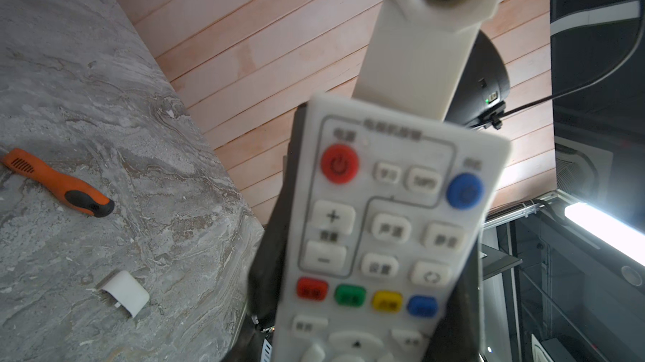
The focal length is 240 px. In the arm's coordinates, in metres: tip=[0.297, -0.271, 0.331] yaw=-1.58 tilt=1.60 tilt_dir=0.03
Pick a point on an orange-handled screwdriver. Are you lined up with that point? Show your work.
Orange-handled screwdriver: pixel (72, 191)
Spot straight below the gripper: below the image
Error right in the image ≈ -0.123 m
Error up in the image ≈ 0.207 m
Image right, in the arm's axes = (cos(yaw), sin(yaw)) = (cos(-1.58), sin(-1.58)) = (-0.009, -1.000)
Image up, in the arm's axes = (-sin(yaw), cos(yaw)) = (1.000, -0.009)
Move = error right · image right + error up · image up = -0.123 · (-0.009, -1.000) + 0.207 · (1.000, -0.009) = (0.208, 0.121) m
Goal = tip + move = (0.297, -0.271) + (0.208, 0.121) = (0.505, -0.150) m
Length of the move = √(0.208² + 0.121²) = 0.241 m
Lined up (within 0.02 m)? 0.241 ≥ 0.02, so no
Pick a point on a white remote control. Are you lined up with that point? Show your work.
White remote control: pixel (398, 175)
Spot straight below the gripper: below the image
Error right in the image ≈ -0.054 m
Error up in the image ≈ -0.013 m, ignoring height (the point only appears above the landing spot because of the viewpoint)
Image right, in the arm's axes = (cos(yaw), sin(yaw)) = (cos(-1.58), sin(-1.58)) = (-0.009, -1.000)
Image up, in the arm's axes = (-sin(yaw), cos(yaw)) = (1.000, -0.009)
Move = error right · image right + error up · image up = -0.054 · (-0.009, -1.000) + (-0.013) · (1.000, -0.009) = (-0.013, 0.054) m
Goal = tip + move = (0.297, -0.271) + (-0.013, 0.054) = (0.284, -0.217) m
Length of the move = √((-0.013)² + 0.054²) = 0.056 m
Lined up (within 0.02 m)? 0.056 ≥ 0.02, so no
